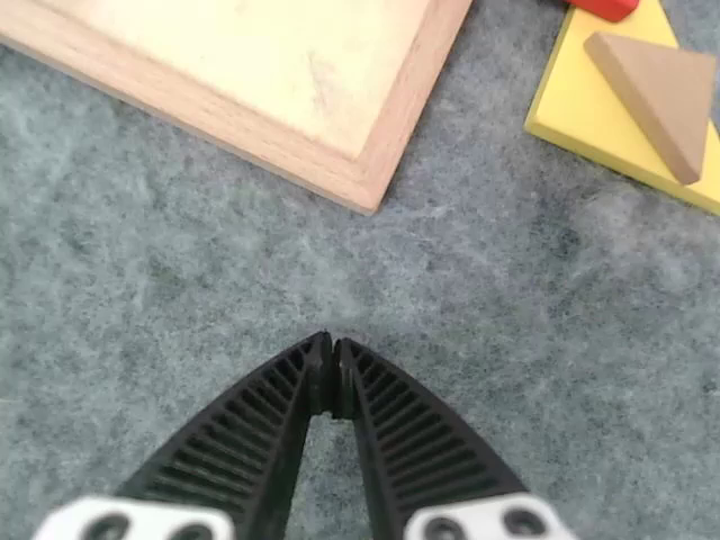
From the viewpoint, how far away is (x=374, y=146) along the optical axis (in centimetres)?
13.7

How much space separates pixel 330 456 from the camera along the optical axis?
0.436 feet

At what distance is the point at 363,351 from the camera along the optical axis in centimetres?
12.0

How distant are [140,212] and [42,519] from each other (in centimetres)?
7.9

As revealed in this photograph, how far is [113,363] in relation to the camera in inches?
5.02

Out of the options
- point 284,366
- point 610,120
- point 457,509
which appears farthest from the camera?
point 610,120

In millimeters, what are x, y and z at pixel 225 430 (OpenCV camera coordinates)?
(-26, 29, 92)

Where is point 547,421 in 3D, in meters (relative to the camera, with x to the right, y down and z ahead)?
(0.049, 0.042, 0.141)

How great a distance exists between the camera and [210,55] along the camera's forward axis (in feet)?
0.443

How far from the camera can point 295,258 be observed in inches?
5.30

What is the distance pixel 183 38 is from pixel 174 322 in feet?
0.245

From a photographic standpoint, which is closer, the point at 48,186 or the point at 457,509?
the point at 457,509

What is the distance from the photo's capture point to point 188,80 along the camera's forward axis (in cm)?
13.4

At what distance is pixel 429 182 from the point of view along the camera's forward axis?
0.141 m

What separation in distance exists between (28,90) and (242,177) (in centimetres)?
5.7

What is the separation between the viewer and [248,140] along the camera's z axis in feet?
0.440

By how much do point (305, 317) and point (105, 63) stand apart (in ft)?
0.271

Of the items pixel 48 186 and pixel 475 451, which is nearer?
pixel 475 451

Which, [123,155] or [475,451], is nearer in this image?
[475,451]

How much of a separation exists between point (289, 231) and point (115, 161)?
0.047 meters

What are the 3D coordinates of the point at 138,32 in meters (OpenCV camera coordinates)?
(-0.060, -0.062, 0.133)

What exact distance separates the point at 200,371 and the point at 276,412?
38 mm

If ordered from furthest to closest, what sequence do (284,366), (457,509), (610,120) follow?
(610,120)
(284,366)
(457,509)
